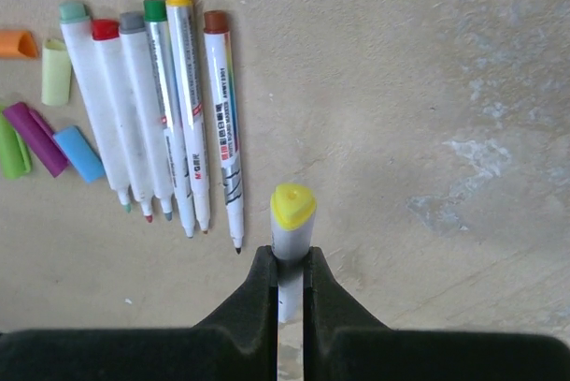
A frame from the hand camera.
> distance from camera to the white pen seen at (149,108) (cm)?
19.1 centimeters
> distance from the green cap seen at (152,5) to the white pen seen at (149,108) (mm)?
45 millimeters
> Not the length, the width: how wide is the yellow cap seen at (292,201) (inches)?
0.5 inches
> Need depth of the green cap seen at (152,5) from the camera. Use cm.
16.5 centimeters
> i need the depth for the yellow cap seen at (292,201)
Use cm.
11.7 centimeters
